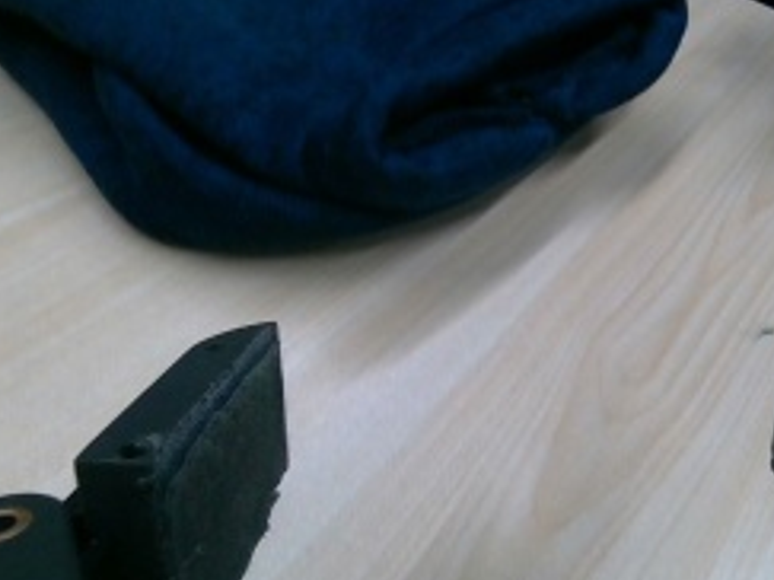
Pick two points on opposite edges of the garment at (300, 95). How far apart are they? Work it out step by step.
True span: about 18.7 cm
Endpoints: (30, 95), (635, 95)
Span in pixels = 635 - 30 = 605 px
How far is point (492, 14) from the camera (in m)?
0.216
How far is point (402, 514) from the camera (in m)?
0.150
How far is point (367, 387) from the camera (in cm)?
17.0
